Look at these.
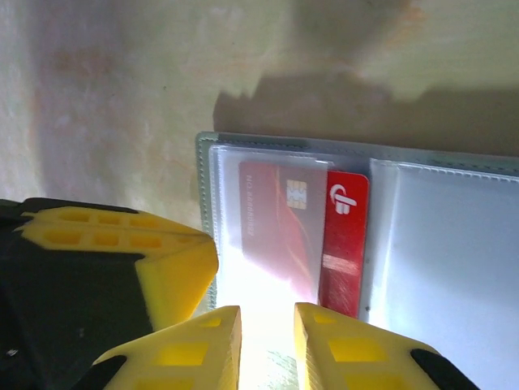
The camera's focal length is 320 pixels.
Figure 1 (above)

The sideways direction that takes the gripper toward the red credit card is right.
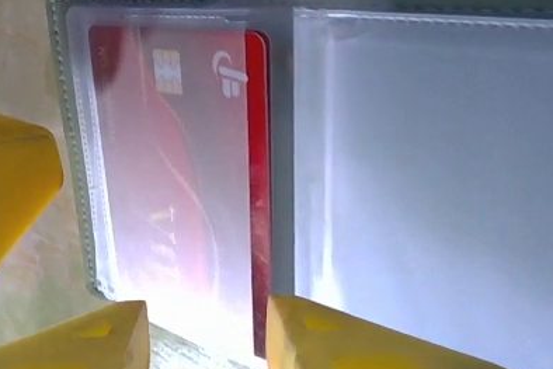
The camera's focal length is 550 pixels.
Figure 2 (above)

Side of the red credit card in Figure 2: left.
